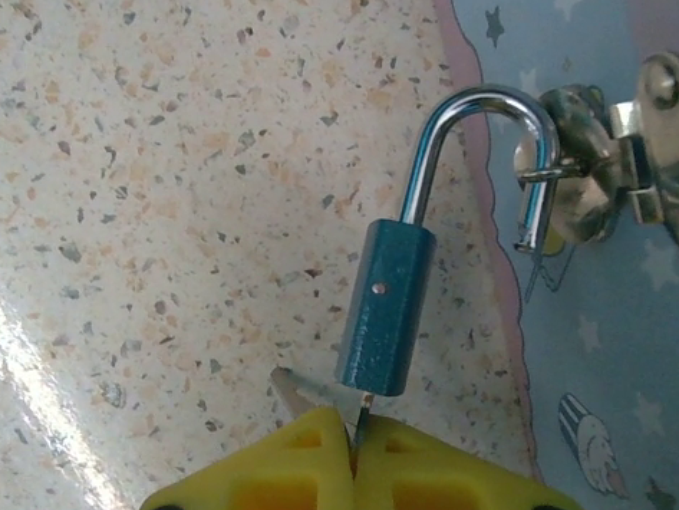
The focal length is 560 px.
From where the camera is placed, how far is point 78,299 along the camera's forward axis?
11.3 cm

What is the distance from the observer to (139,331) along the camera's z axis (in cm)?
11.5

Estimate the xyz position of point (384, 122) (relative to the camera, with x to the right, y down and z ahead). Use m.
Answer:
(0.010, -0.028, 0.119)

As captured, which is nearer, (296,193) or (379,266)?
(379,266)

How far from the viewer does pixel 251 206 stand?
0.383 ft

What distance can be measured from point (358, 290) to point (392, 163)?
0.155ft

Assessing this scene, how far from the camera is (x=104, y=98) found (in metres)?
0.111

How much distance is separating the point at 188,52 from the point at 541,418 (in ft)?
0.343

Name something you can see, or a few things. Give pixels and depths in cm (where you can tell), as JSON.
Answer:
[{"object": "padlock", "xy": [382, 308], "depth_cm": 7.9}, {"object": "shackle", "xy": [481, 98], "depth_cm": 8.1}, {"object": "tabletop", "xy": [102, 101], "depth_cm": 11.1}, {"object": "single hasp", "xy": [655, 160]}]

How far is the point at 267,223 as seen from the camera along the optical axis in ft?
0.385

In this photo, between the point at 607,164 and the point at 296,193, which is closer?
the point at 607,164

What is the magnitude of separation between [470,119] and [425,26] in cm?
2.3

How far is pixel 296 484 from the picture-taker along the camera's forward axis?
7.3 centimetres

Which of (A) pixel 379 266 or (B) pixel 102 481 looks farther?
(B) pixel 102 481

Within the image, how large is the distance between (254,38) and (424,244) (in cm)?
6.2

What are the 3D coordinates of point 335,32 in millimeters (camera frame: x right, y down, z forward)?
(-1, -47, 116)

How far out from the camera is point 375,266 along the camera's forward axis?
8.0 cm

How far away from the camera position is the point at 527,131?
0.080 metres
